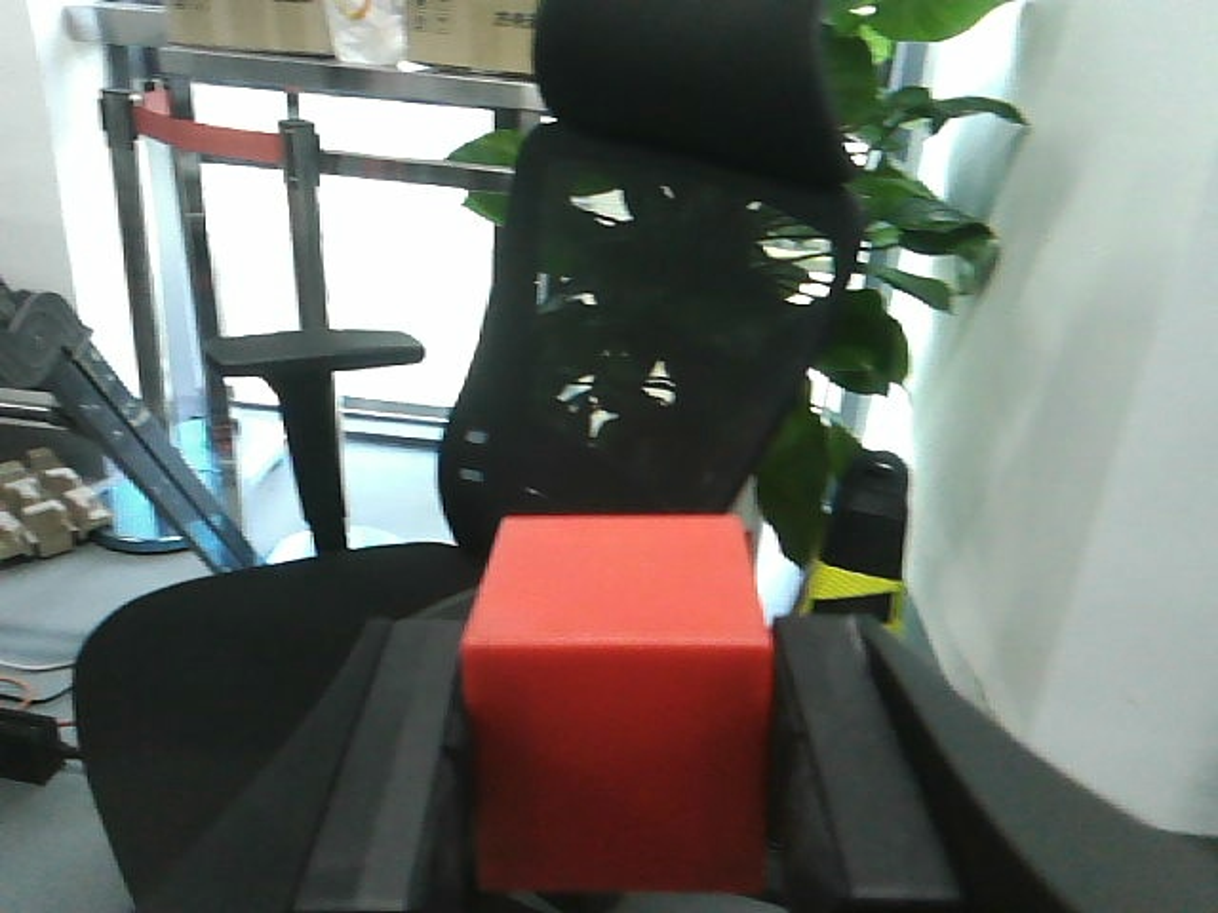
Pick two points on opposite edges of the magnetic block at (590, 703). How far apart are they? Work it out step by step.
True size: about 3.1 cm
Endpoints: (465, 703), (769, 703)
Size in pixels = 769 - 465 = 304 px
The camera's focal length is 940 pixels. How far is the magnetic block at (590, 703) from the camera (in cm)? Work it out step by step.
Distance = focal length * true size / size in pixels = 940 * 3.1 / 304 = 9.6 cm
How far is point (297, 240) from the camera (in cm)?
141.4
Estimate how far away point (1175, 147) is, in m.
0.962
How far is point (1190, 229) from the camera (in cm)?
95.5
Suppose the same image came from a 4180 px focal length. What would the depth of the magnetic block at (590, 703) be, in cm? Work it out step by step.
Distance = focal length * true size / size in pixels = 4180 * 3.1 / 304 = 42.6 cm
